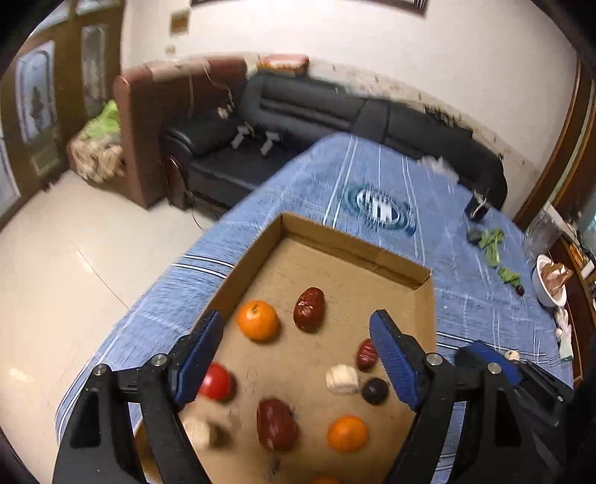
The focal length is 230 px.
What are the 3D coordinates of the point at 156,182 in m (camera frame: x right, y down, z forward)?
(-0.915, -0.444, 1.241)

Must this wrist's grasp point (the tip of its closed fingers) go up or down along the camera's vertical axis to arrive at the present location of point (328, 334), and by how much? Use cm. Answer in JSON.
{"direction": "down", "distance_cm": 4.8}

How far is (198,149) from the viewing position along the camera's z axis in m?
1.054

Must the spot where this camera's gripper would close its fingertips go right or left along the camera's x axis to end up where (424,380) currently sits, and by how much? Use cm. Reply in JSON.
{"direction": "right", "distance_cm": 4.6}

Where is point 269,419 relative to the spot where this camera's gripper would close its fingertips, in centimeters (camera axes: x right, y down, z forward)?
(-2.0, 8.7, 0.1)

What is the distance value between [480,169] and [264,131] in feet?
4.377

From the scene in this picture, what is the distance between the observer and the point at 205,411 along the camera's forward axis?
0.471ft

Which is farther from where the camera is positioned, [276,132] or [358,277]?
[276,132]

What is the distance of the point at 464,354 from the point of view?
0.120m

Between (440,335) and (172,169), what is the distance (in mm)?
1451

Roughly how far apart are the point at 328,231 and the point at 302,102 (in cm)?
125.9

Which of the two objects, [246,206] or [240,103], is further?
[240,103]

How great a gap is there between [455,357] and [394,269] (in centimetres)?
14.9

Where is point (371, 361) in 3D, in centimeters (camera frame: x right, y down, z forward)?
(6.8, 10.1, 18.4)

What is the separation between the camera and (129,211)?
51.01 inches

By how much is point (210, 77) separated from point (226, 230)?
4.658 ft

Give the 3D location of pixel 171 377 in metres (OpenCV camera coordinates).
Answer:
(-0.044, 0.045, 0.063)

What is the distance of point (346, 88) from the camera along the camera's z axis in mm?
1079

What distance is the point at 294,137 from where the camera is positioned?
1224 millimetres

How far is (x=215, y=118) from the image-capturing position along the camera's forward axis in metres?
1.195

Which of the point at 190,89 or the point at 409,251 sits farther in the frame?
the point at 190,89

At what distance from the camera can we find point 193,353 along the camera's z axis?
7.7 cm

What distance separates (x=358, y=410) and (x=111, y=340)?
245 mm

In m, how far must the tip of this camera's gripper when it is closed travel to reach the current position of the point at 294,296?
0.108

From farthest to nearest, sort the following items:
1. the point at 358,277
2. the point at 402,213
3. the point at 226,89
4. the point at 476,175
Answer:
the point at 226,89 → the point at 476,175 → the point at 402,213 → the point at 358,277

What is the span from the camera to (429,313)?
0.220m

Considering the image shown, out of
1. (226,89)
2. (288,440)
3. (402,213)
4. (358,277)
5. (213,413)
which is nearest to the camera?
(288,440)
